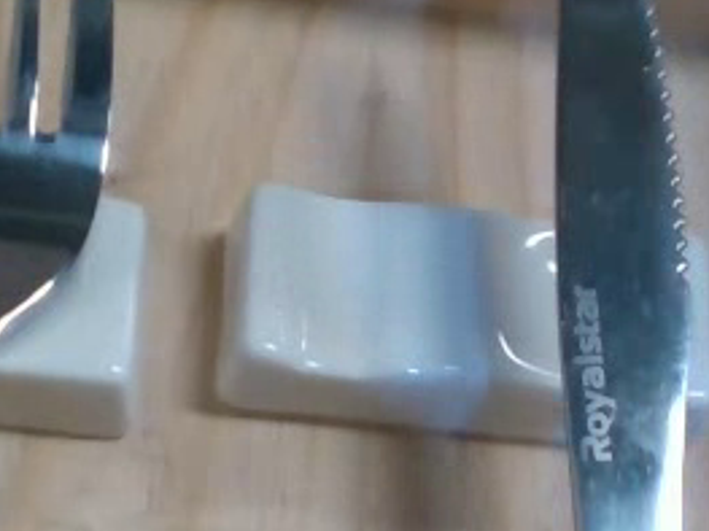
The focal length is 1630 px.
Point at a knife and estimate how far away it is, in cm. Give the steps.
Position in the image: (621, 211)
Opposite edges: (558, 317), (687, 309)
Span in pixels = √((687 − 558)² + (317 − 309)²) = 129 px
Actual span ≈ 1.4 cm
Depth = focal length × actual span / span in pixels = 1630 × 1.4 / 129 = 17.7 cm
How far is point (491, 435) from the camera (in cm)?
25.0
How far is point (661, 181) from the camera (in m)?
0.188
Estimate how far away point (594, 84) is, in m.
0.193
